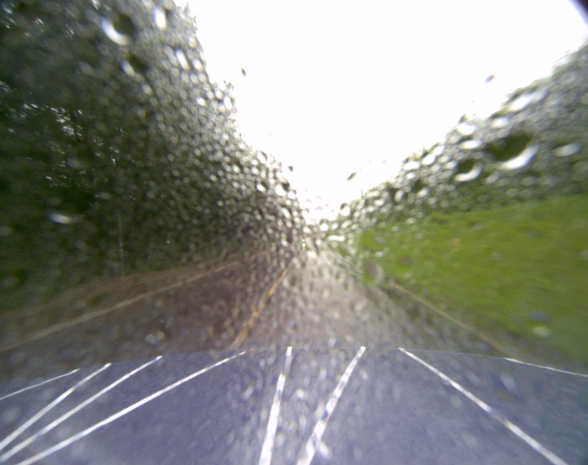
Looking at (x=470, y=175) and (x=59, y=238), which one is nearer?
(x=59, y=238)

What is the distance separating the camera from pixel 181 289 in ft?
24.8

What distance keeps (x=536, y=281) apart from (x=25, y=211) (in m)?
10.4

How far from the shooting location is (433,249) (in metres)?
6.97

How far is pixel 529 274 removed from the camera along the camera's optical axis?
3.79 metres

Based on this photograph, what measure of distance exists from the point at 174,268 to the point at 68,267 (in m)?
4.38

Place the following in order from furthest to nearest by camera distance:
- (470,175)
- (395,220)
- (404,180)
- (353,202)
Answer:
(353,202) > (395,220) > (404,180) > (470,175)

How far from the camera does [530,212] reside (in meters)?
5.25

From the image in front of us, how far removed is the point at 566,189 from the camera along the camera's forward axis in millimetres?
5859

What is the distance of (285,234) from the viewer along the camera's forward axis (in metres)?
46.2

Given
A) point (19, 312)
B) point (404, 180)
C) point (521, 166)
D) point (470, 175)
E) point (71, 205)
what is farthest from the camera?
point (404, 180)

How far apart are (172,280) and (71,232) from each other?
12.3 ft

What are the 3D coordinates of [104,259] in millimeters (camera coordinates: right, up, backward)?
(-7713, -1089, -8668)

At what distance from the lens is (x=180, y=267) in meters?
12.1

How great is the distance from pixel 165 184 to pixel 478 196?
13.0 m

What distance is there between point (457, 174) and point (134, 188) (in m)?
14.0

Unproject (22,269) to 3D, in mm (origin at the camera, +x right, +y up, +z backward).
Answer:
(-7302, -1009, -5694)

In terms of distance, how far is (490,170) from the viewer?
26.3ft

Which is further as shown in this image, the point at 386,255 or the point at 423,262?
the point at 386,255

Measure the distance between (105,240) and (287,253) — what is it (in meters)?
13.7

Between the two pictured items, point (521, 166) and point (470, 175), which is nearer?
point (521, 166)

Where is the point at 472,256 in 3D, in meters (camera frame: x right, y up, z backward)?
(4.23, -0.57, -5.23)

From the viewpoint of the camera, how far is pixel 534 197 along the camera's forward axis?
664cm
